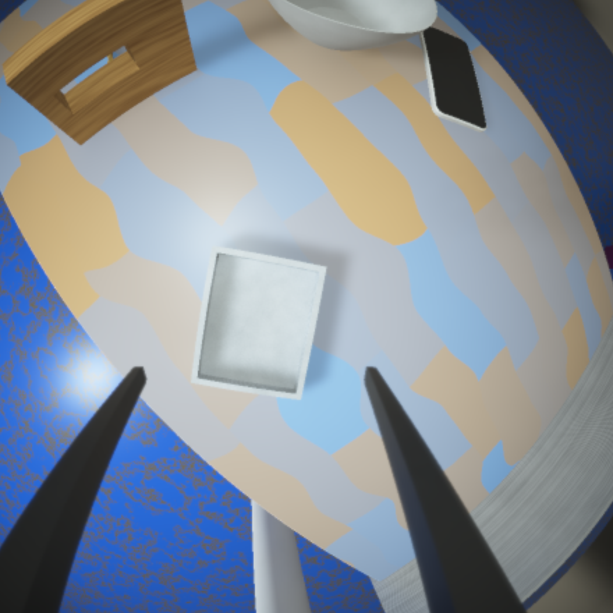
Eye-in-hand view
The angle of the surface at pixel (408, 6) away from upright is 28 degrees.
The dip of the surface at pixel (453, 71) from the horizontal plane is 0 degrees.
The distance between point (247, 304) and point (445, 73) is 0.331 m.
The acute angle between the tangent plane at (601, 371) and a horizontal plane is 90 degrees.
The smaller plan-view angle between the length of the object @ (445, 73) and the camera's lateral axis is 87 degrees.
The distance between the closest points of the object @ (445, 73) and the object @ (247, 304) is 0.209 m.
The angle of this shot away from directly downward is 10 degrees.
